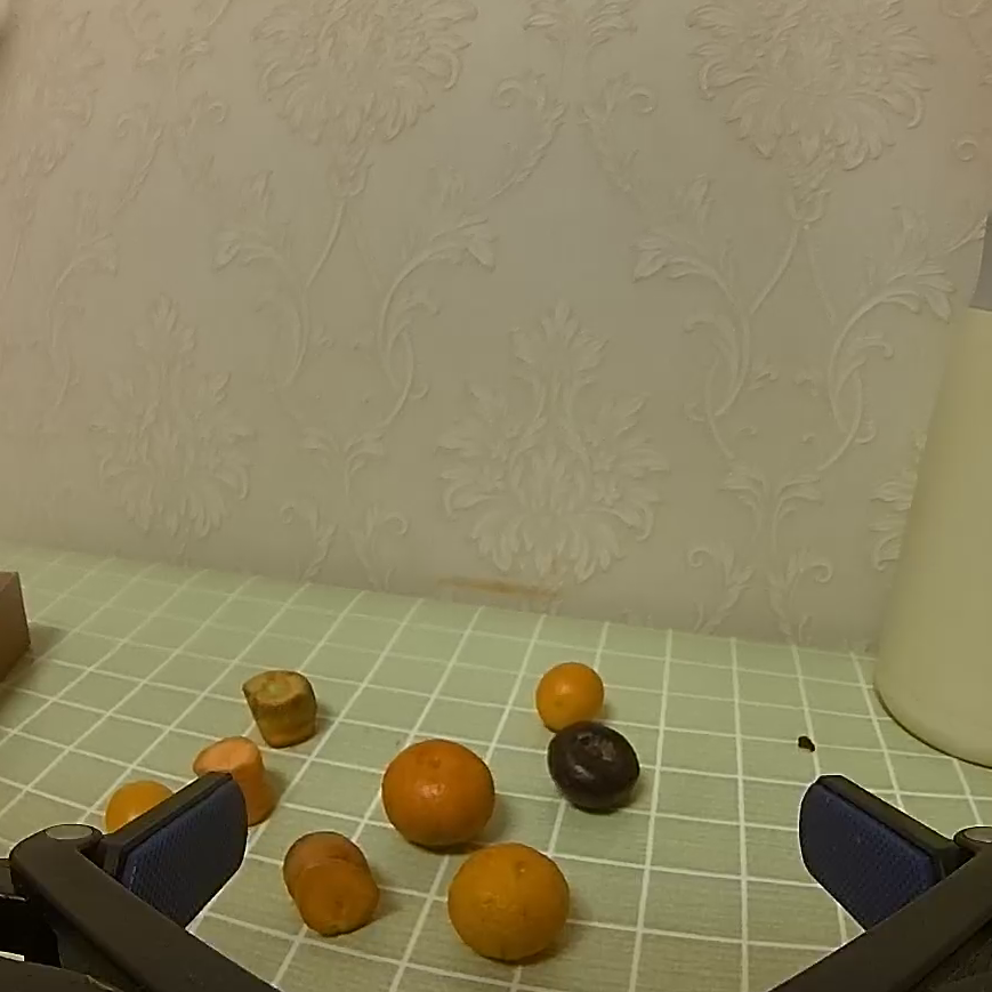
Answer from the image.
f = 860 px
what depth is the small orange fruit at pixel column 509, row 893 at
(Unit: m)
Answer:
0.266
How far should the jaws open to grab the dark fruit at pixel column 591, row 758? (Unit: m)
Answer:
0.040
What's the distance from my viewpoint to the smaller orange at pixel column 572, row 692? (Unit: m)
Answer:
0.401
